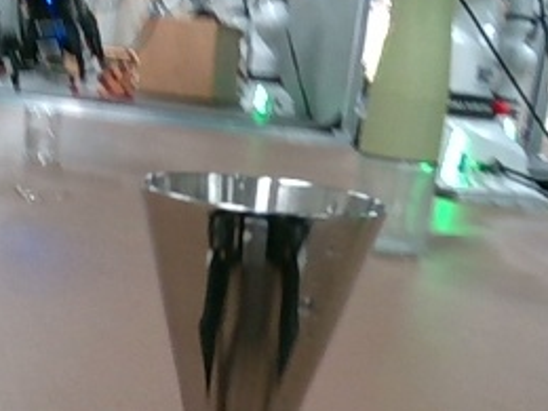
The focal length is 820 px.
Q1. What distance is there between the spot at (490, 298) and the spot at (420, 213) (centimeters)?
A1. 13.2

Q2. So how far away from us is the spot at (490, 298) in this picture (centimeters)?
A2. 59.9

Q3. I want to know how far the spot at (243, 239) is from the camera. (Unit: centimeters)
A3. 14.1

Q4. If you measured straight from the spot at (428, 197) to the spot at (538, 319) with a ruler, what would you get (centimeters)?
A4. 18.2

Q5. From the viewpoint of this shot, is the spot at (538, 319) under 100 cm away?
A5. yes

